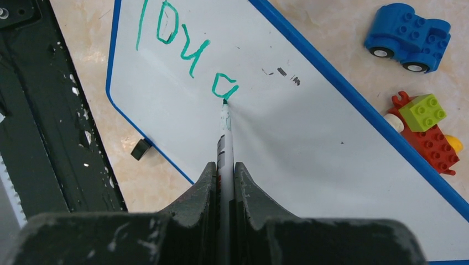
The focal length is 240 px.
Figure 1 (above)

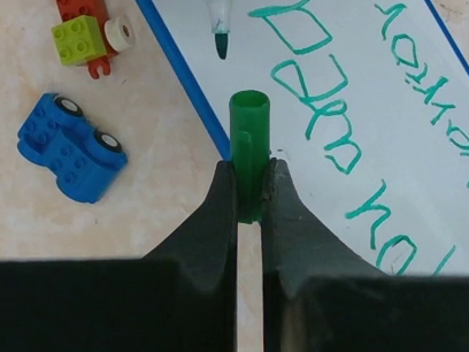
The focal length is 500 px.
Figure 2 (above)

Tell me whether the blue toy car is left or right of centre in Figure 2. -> left
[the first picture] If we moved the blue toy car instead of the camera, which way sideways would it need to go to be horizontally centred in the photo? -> left
